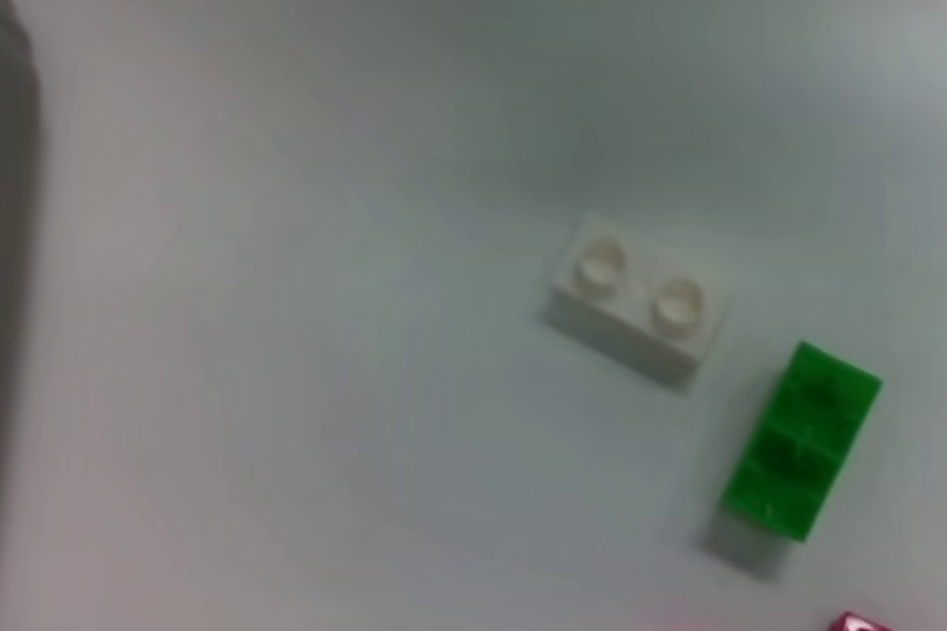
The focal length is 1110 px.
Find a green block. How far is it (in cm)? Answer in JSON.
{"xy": [799, 444], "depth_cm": 19.6}
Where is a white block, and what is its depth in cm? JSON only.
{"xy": [639, 303], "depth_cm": 20.6}
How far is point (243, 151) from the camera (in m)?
0.226
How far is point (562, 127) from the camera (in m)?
0.222
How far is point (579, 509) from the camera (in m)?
0.207
